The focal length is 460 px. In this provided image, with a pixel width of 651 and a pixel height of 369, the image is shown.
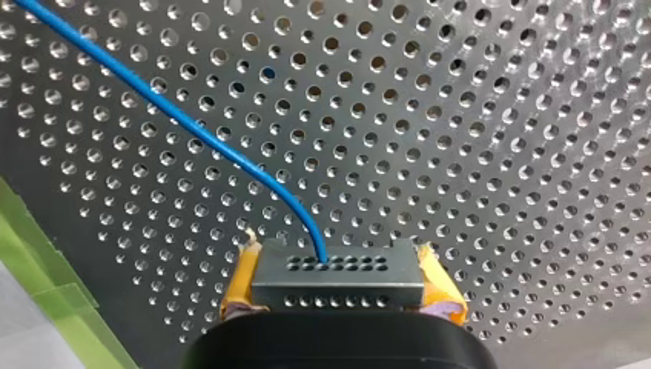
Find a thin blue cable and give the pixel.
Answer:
(191, 128)

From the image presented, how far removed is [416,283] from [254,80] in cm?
19.2

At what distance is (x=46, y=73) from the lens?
0.870 ft

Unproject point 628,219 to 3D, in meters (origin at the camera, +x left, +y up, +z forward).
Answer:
(-0.200, -0.014, 0.307)

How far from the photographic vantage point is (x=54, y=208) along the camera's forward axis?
305mm

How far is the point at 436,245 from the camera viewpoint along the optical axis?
31.9cm

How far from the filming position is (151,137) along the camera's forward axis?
0.925 ft

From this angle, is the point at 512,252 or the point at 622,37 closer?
the point at 622,37

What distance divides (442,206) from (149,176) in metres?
0.190

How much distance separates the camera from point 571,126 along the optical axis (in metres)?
0.279

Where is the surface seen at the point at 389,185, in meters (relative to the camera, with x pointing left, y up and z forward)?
(-0.040, 0.008, 0.296)

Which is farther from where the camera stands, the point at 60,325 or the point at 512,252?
the point at 60,325

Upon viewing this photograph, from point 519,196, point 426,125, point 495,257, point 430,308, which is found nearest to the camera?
point 430,308

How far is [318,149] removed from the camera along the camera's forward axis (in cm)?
28.6

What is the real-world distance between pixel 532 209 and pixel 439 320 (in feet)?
0.819

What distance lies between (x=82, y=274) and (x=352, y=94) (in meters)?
0.228

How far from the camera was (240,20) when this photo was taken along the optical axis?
252 millimetres

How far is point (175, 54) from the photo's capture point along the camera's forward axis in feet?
0.854

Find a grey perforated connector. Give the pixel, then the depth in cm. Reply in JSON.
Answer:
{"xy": [338, 280], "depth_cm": 11.0}
